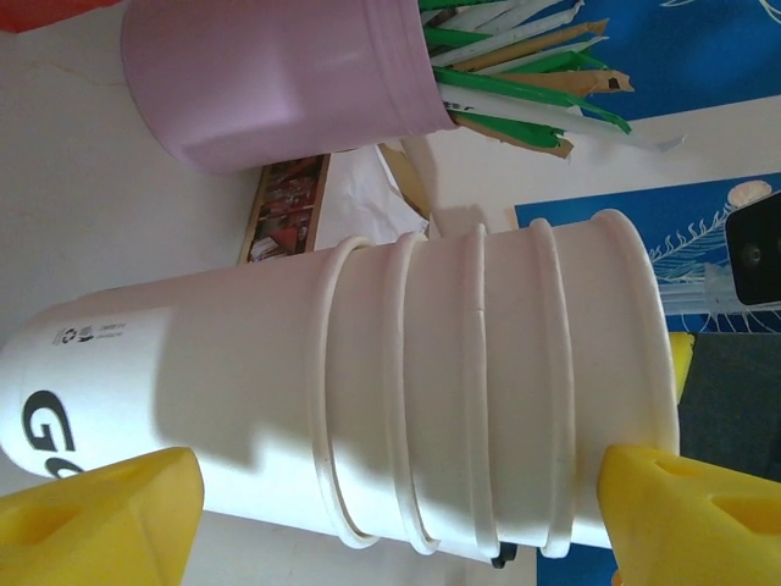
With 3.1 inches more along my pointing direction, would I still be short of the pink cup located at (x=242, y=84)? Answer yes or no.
Yes.
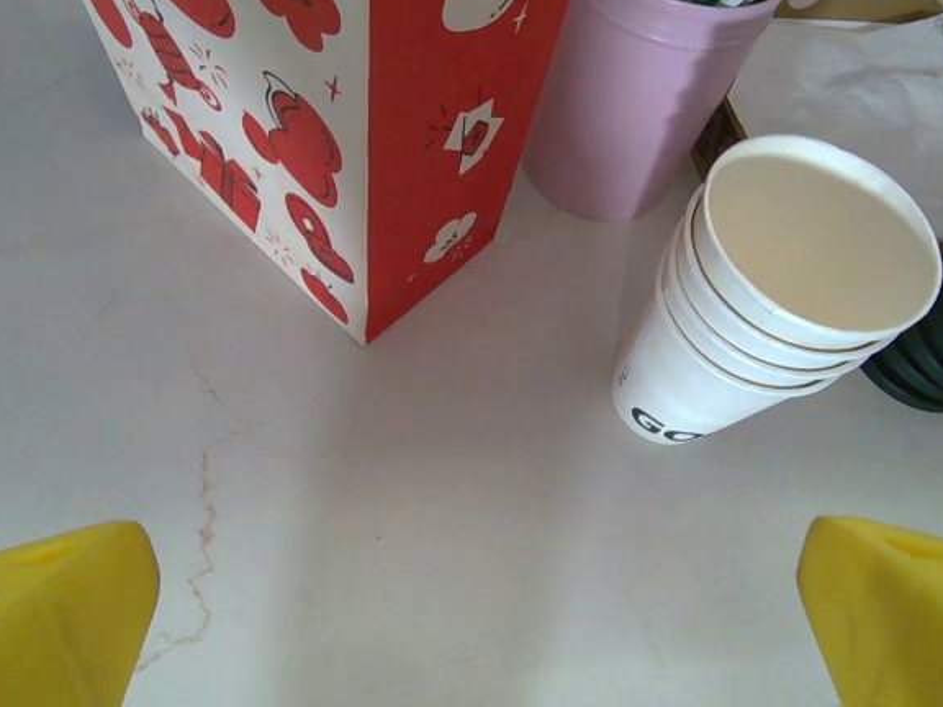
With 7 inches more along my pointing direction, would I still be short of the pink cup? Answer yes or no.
Yes.
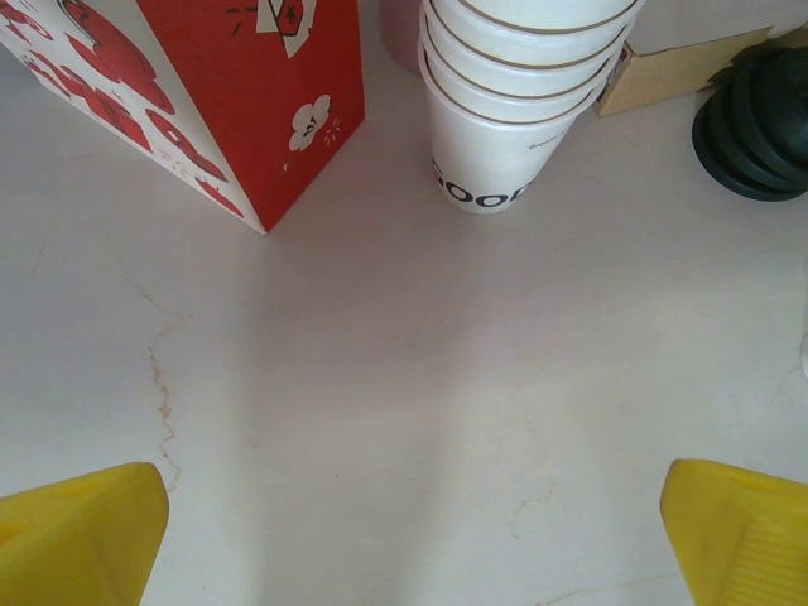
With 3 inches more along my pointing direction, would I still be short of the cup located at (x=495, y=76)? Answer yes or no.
Yes.
